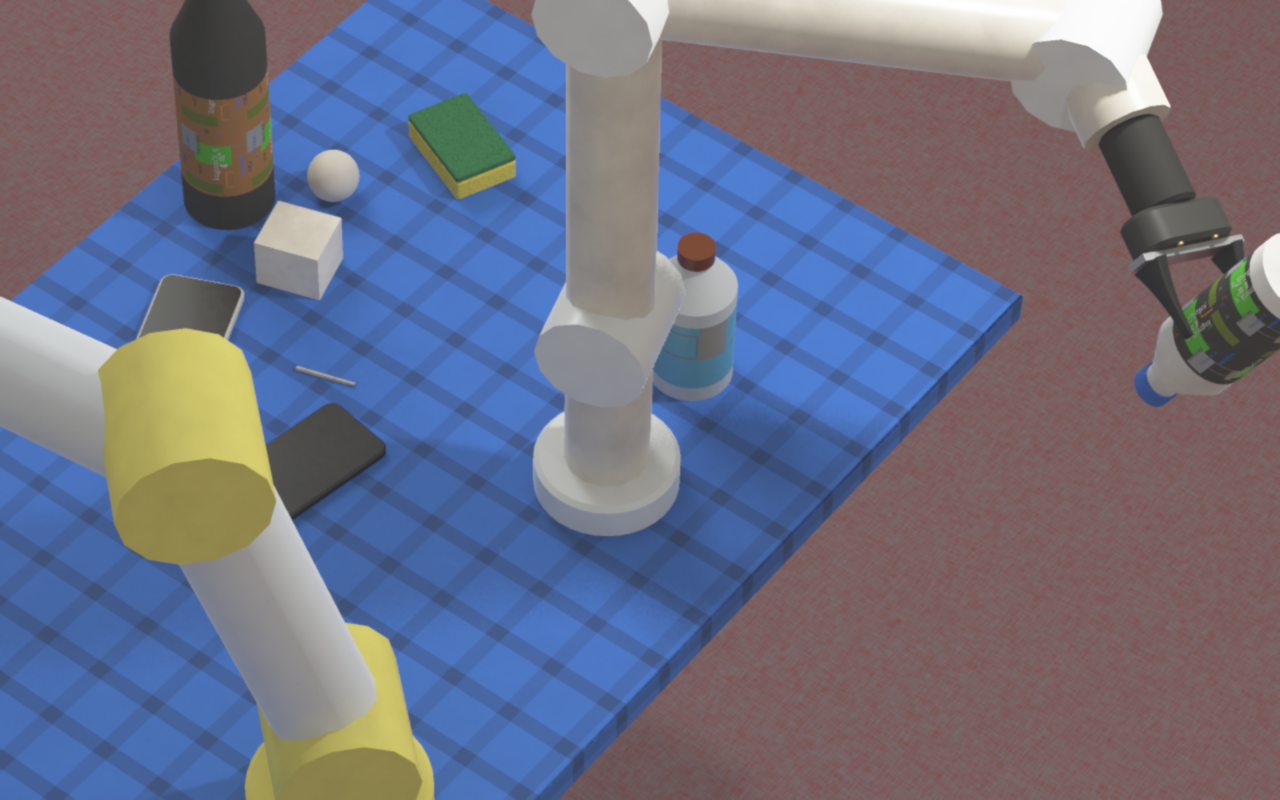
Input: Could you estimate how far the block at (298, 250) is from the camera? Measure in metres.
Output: 3.31m
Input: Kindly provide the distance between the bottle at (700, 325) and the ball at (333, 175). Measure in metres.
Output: 0.37m
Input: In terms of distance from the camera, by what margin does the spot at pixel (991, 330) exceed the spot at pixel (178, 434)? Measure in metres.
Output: 0.73m
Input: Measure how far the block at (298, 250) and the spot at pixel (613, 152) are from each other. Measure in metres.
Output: 0.49m
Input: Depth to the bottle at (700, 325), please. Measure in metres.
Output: 3.21m
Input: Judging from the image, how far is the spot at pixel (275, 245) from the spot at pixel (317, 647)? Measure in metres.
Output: 0.59m
